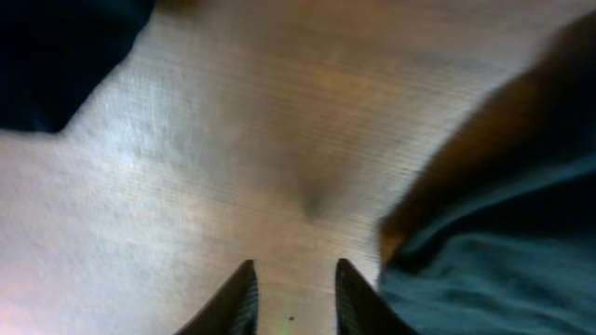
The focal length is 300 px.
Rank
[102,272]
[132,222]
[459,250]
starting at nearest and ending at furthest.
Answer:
[459,250], [132,222], [102,272]

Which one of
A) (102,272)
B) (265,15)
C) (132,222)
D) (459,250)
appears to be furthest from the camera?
(102,272)

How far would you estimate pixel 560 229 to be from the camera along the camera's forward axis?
0.08 m

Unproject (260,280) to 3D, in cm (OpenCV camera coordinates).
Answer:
(-1.7, 4.9, 13.3)

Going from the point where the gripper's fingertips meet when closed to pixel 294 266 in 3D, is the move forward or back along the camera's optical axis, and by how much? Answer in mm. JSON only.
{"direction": "forward", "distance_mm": 27}

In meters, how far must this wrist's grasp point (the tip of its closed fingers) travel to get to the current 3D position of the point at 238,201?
0.03

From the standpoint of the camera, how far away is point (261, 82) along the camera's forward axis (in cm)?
7.5

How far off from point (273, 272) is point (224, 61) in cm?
8.8

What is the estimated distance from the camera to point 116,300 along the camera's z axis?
0.555 feet

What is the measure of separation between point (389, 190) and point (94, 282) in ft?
0.53

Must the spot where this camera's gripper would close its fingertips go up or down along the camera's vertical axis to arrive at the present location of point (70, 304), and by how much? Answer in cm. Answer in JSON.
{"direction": "down", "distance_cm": 5.1}

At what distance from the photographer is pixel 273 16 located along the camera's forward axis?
6.5cm

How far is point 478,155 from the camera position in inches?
3.08

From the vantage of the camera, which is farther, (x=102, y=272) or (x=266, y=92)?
(x=102, y=272)

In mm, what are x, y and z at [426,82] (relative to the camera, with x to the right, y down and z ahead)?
(29, -20, 69)

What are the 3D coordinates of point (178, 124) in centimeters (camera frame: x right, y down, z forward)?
(-3.4, -1.3, 8.6)

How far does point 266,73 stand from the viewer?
0.239 feet

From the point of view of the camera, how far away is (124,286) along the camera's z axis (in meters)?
0.16

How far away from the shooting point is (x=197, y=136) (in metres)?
0.09

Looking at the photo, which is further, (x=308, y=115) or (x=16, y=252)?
(x=16, y=252)

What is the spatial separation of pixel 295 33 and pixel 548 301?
4.41 inches

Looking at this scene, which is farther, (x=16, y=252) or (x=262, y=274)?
(x=16, y=252)

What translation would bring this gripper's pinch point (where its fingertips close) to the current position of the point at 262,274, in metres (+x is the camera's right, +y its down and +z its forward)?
(-0.015, 0.012, 0.035)

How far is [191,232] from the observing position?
118 millimetres

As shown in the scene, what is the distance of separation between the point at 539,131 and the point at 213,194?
9.3 centimetres

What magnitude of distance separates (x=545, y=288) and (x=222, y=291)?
9.6 cm
